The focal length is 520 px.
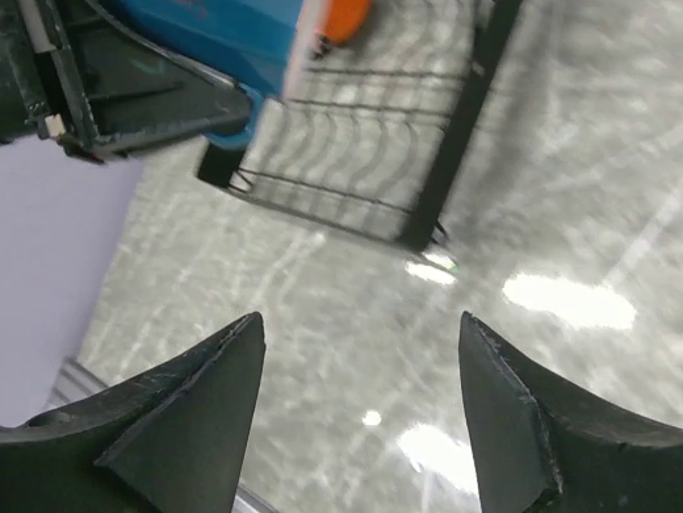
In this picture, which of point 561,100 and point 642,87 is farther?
point 561,100

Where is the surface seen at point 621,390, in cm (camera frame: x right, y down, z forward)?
(18.9, 9.0, 33.2)

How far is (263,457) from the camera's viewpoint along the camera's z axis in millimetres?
509

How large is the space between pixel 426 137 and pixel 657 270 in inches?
9.25

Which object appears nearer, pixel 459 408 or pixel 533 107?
pixel 459 408

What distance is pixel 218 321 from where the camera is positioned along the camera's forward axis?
1.974ft

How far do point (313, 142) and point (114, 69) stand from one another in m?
0.314

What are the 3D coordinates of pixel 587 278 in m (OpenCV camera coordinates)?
(0.180, 0.016, 0.364)

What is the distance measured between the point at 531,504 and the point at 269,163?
1.880 feet

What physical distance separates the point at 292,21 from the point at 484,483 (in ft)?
0.768

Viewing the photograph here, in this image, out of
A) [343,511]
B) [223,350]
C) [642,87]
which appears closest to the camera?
[223,350]

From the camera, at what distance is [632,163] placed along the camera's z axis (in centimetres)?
36.5

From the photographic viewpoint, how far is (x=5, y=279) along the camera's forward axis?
70.5cm

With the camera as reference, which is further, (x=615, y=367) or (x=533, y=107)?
(x=533, y=107)

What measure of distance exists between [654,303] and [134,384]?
0.344 m

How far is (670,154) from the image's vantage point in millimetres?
350

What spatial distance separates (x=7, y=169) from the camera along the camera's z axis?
26.77 inches

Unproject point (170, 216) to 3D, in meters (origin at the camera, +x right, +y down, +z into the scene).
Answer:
(-0.233, -0.054, 0.719)

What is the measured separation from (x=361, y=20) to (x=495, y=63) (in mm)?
225

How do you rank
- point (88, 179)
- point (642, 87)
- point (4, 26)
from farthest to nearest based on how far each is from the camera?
point (88, 179) → point (642, 87) → point (4, 26)

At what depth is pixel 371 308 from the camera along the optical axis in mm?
476

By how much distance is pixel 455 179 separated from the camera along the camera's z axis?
0.419m

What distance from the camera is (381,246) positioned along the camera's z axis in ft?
1.596
